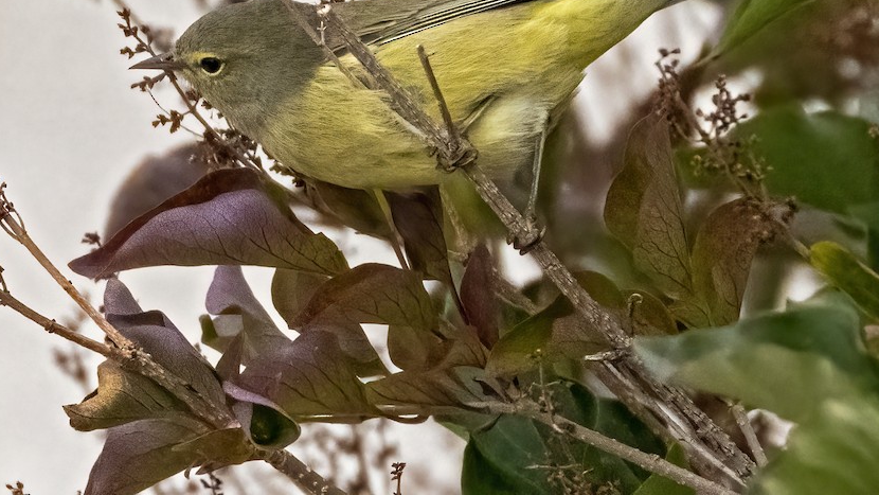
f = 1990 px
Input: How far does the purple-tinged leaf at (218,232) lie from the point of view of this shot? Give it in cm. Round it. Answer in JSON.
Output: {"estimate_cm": 32}
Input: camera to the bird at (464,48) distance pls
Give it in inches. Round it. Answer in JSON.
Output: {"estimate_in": 18}
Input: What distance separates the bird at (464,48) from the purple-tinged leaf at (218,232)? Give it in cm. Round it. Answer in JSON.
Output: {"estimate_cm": 13}
